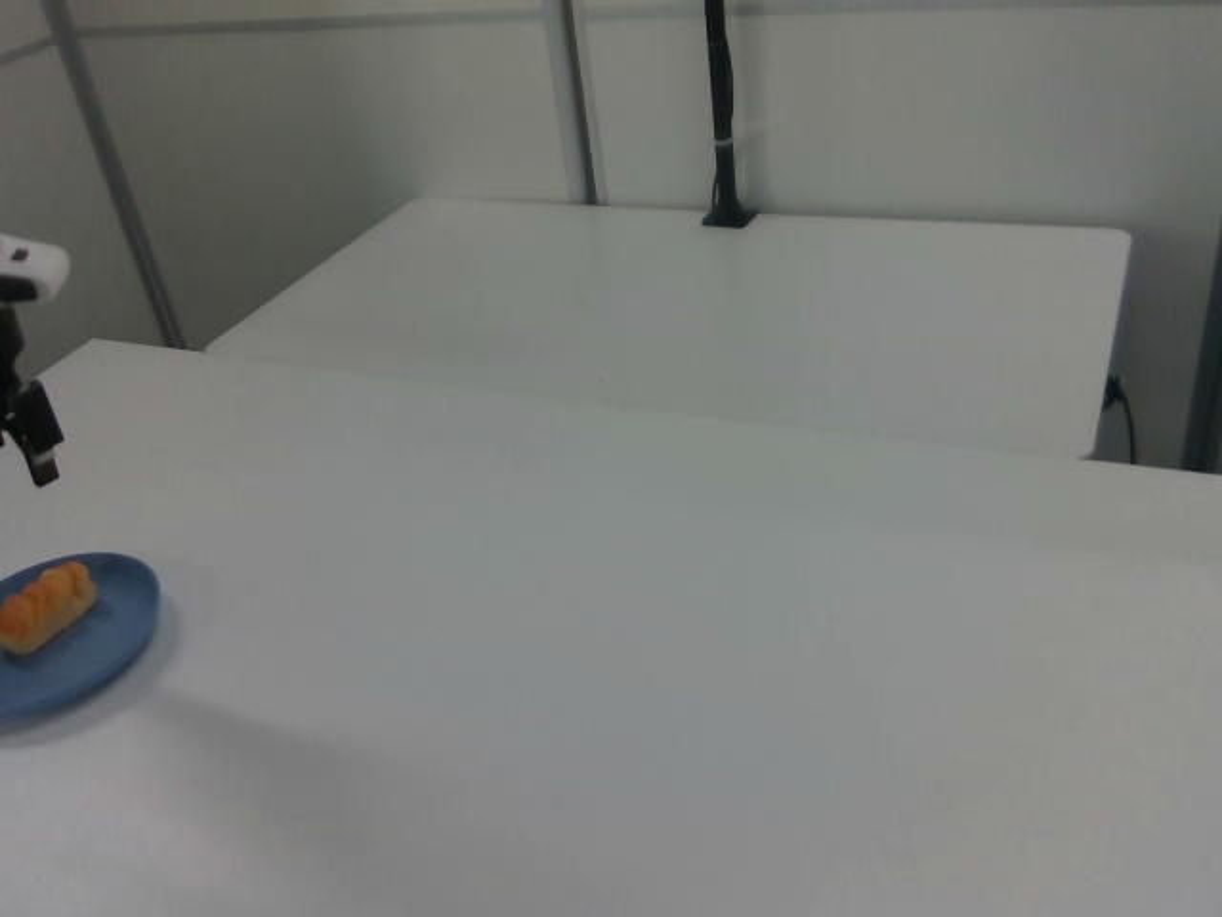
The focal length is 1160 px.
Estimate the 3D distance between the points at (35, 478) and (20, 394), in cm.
9.2
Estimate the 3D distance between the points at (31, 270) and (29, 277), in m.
0.008
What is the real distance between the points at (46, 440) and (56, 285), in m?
0.14
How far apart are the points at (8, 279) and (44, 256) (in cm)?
4.1
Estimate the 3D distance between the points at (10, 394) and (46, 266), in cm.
11.1
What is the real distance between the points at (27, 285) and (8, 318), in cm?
5.8
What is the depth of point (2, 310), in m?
0.97
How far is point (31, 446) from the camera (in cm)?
99.0
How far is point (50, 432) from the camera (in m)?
1.00
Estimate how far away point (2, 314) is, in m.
0.97
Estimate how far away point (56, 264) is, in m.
0.96
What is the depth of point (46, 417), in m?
0.99
